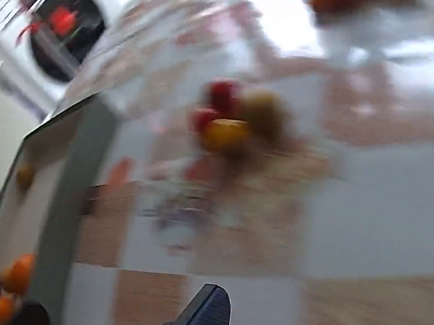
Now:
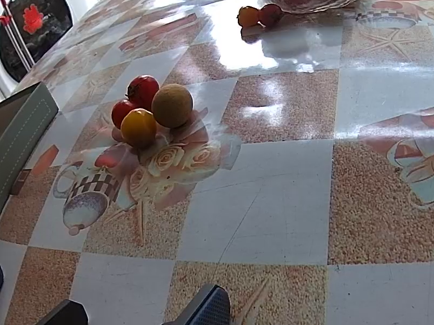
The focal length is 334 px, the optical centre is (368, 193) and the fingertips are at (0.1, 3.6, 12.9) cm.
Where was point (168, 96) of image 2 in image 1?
[257, 101]
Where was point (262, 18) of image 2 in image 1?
[333, 2]
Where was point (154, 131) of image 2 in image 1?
[246, 140]
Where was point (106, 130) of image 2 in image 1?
[184, 139]
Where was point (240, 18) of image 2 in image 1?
[307, 4]
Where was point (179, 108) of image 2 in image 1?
[269, 113]
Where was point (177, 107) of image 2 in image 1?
[267, 112]
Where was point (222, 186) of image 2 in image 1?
[337, 197]
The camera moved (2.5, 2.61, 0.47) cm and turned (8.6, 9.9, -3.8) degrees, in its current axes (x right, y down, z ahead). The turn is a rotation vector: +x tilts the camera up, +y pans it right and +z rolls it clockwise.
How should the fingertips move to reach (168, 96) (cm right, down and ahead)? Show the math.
Same point in image 1: (257, 101)
Lens distortion: too large to triangulate
Estimated depth ≈ 15.6 cm
Right of the camera ≈ -11.1 cm
Down from the camera ≈ -5.4 cm
Offset = (right, down, depth) - fingertips = (-11.1, -5.4, 15.6) - (0.1, 3.6, 12.9) = (-11.2, -9.0, 2.7) cm
Between the fingers? no
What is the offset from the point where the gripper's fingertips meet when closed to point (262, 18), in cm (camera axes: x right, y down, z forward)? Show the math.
Same point in image 1: (333, 2)
Lens distortion: too large to triangulate
Estimated depth ≈ 23.3 cm
Right of the camera ≈ -8.5 cm
Down from the camera ≈ -14.2 cm
Offset = (right, down, depth) - fingertips = (-8.5, -14.2, 23.3) - (0.1, 3.6, 12.9) = (-8.6, -17.8, 10.4) cm
Between the fingers? no
